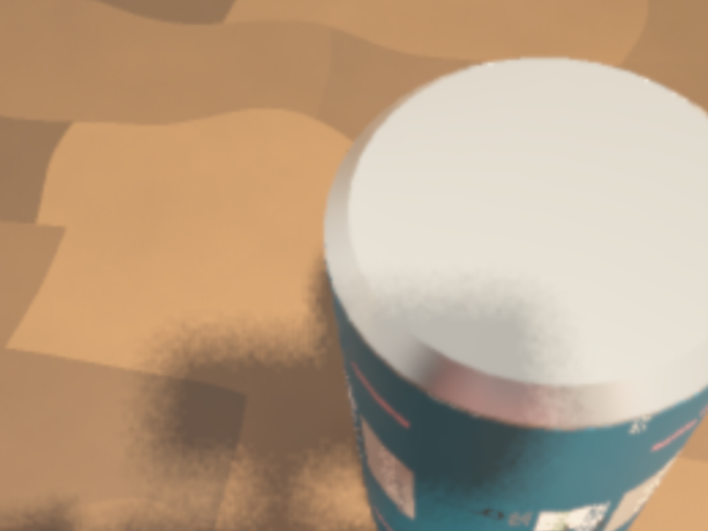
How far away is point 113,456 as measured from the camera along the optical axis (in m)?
0.24

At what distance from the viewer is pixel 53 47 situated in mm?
335

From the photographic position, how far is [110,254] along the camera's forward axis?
282 mm

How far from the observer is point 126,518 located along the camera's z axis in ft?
0.77

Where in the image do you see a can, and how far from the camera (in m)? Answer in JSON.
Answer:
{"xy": [537, 314], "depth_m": 0.122}
